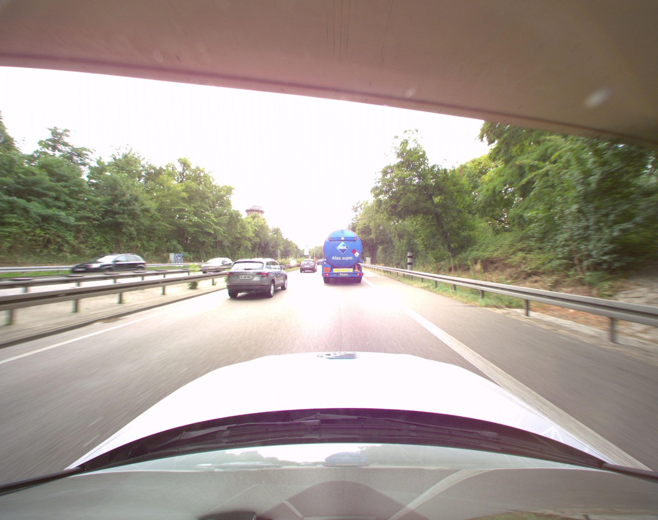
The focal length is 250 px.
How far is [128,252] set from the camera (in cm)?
2991

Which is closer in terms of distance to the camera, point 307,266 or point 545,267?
point 545,267

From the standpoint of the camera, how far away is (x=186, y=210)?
36717 mm

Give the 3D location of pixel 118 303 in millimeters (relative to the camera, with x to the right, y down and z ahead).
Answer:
(-7048, 1436, 8057)

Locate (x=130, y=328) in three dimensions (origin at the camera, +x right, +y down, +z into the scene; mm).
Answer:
(-4657, 1584, 5633)

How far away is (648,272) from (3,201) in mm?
35402

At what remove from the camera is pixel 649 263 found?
8070mm

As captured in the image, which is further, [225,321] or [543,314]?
[543,314]

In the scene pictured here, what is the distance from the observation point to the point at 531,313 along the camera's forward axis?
7.08 m

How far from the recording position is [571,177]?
28.9 ft

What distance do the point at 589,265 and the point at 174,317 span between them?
1351cm

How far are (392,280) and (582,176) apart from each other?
1112 centimetres

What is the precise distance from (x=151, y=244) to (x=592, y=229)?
132 ft

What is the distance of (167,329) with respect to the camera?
553cm

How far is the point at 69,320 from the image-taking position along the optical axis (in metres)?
6.00

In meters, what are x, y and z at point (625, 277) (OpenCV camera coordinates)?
(9.50, 0.62, 8.00)

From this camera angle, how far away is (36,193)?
2127cm

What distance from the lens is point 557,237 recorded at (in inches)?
383

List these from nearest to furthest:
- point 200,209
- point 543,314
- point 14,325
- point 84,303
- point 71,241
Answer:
point 14,325
point 543,314
point 84,303
point 71,241
point 200,209

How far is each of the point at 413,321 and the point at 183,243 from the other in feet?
146

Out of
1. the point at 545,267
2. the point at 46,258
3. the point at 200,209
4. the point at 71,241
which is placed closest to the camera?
the point at 545,267

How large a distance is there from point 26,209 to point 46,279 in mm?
20229

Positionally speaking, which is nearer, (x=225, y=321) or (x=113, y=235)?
(x=225, y=321)
